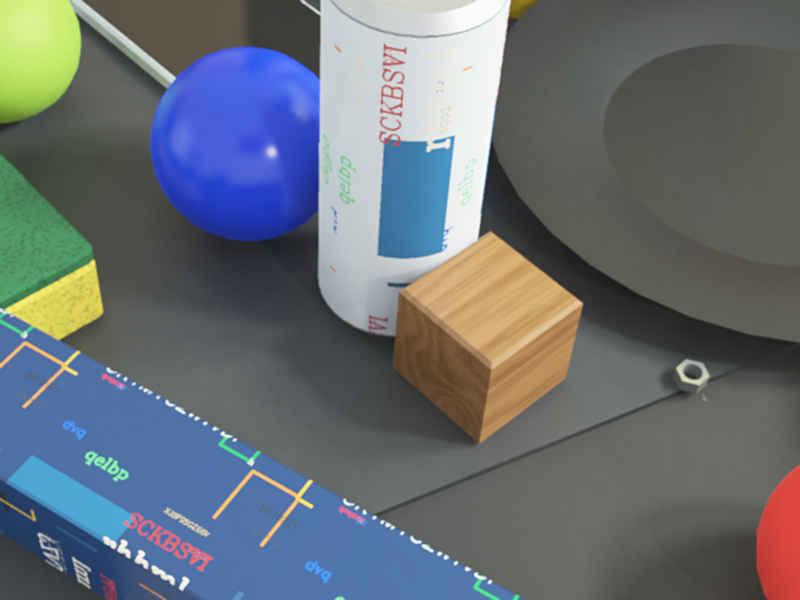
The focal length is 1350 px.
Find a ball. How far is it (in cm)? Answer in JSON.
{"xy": [240, 144], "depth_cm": 43.6}
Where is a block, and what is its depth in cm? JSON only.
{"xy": [484, 335], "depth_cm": 40.8}
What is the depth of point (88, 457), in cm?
37.7
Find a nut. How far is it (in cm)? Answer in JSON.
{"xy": [693, 370], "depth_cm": 45.4}
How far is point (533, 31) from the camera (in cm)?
54.8
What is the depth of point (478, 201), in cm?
42.8
